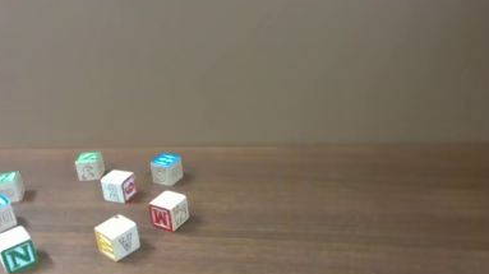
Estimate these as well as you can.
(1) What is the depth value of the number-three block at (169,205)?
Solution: around 43.8 cm
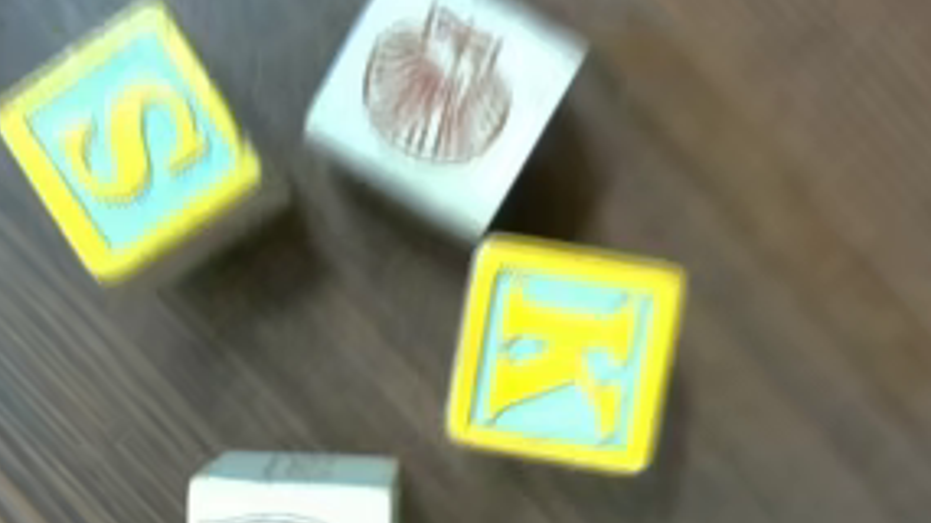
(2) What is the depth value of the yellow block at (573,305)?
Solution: around 15.0 cm
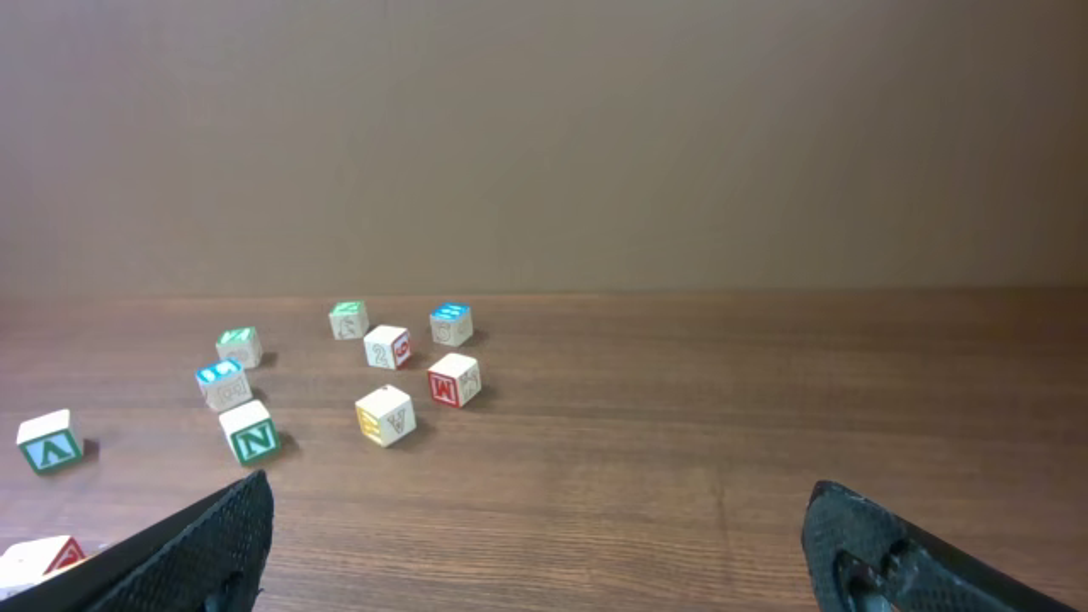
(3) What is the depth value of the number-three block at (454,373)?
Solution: around 43.8 cm
